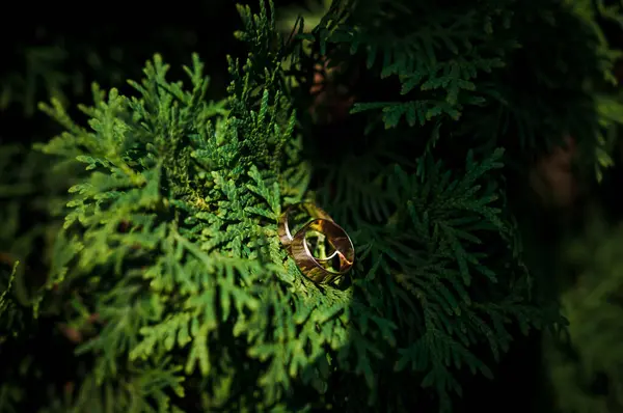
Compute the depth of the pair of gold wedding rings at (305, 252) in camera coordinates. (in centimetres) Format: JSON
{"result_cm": 21.8}
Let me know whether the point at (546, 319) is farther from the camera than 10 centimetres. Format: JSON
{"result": true}
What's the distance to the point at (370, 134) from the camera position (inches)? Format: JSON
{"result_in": 10.8}
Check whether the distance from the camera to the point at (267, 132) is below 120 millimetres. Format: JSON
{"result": false}
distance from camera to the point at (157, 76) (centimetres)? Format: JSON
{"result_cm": 23.5}
